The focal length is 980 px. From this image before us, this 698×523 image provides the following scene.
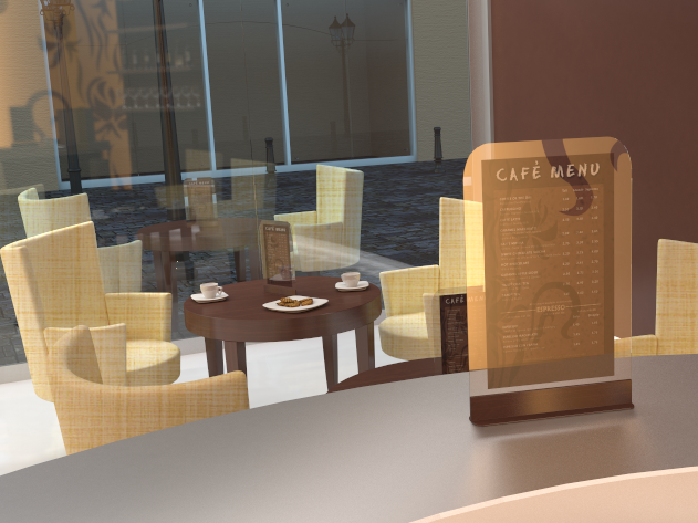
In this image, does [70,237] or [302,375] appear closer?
[70,237]

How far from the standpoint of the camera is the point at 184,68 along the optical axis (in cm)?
587

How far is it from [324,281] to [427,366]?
1.55 metres

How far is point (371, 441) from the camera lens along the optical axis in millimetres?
1406

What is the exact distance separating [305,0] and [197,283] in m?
1.86

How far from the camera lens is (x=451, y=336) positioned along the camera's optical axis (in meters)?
2.83

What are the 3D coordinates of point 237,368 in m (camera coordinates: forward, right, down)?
(4.08, -0.46, 0.44)

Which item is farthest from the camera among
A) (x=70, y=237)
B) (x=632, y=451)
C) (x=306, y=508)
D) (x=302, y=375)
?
(x=302, y=375)

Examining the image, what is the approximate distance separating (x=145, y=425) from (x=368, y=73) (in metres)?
4.51

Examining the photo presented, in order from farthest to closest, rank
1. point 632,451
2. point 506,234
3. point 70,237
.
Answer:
point 70,237 > point 506,234 > point 632,451

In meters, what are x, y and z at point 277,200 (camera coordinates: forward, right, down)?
(6.20, -0.45, -0.38)

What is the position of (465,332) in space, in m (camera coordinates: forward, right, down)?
(2.84, 0.34, 0.21)

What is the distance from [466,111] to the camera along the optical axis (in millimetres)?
6609

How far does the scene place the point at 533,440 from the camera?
1.37m

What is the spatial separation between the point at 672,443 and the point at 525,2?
5.15 metres

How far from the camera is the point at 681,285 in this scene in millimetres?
3377

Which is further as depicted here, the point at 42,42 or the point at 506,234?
the point at 42,42

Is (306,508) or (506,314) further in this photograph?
(506,314)

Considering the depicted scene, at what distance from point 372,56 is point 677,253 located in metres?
3.34

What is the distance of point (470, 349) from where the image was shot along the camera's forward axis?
144 cm

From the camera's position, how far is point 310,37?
6129mm

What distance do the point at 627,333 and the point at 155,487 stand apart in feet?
2.37

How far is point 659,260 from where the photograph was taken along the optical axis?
11.2ft
